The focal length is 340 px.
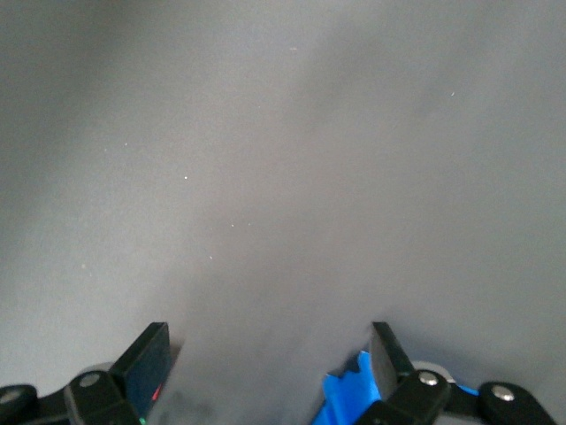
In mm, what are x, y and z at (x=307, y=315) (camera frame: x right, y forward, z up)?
(26, 411, -122)

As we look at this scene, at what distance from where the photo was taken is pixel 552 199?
0.41 m

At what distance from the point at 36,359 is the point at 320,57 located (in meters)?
0.45

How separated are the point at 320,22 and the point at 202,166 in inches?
6.94

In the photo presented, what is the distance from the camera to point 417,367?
44.0cm

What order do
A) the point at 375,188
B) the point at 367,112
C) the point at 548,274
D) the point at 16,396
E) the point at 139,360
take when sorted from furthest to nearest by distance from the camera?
1. the point at 548,274
2. the point at 375,188
3. the point at 367,112
4. the point at 139,360
5. the point at 16,396

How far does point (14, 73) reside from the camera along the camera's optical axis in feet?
0.96

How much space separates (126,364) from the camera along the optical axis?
118 mm

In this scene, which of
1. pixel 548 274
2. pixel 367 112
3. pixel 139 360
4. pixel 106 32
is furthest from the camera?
pixel 548 274

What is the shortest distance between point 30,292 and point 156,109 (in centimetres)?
23.6

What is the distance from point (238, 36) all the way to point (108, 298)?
30.1 cm

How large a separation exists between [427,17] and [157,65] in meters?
0.26

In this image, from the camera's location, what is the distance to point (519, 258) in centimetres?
43.1

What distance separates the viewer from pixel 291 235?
376 millimetres

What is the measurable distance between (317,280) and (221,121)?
20.5 centimetres

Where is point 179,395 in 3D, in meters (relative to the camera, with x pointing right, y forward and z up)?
(-0.132, 0.422, -0.226)

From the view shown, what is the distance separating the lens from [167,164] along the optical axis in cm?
33.5

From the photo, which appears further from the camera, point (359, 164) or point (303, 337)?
point (303, 337)

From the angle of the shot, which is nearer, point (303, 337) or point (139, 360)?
point (139, 360)

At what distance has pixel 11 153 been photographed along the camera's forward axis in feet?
1.02

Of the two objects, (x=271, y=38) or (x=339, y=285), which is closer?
(x=271, y=38)

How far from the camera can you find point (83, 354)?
38.9cm

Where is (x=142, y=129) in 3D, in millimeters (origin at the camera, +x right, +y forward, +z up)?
(-135, 322, 80)
